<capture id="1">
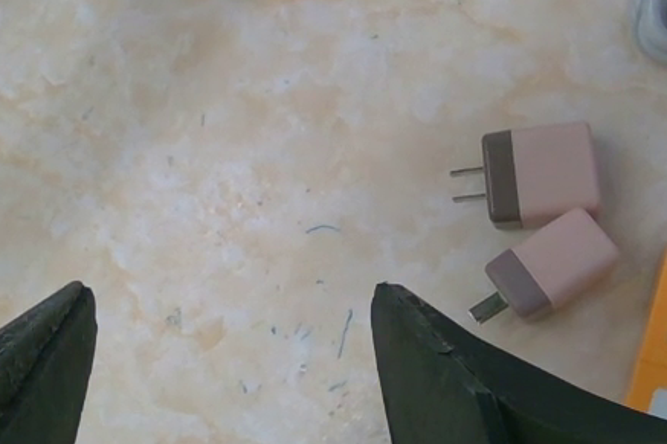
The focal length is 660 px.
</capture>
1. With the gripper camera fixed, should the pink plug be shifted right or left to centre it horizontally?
left
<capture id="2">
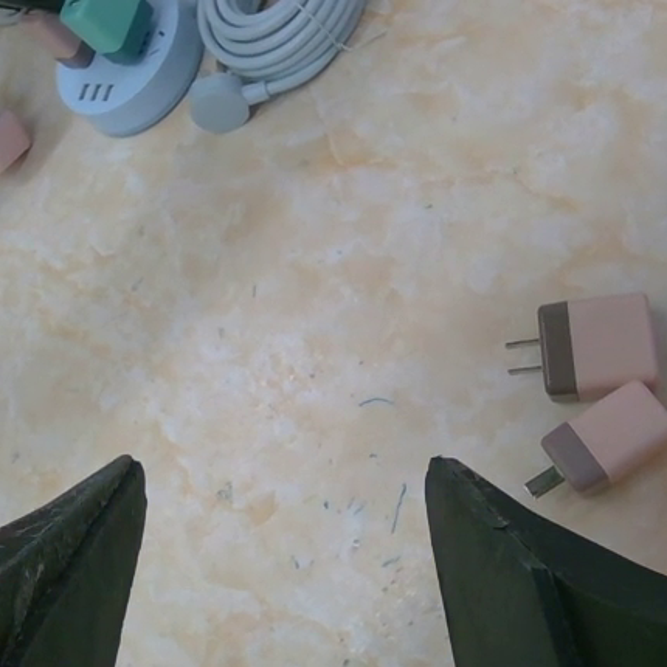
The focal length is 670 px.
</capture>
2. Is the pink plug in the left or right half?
right
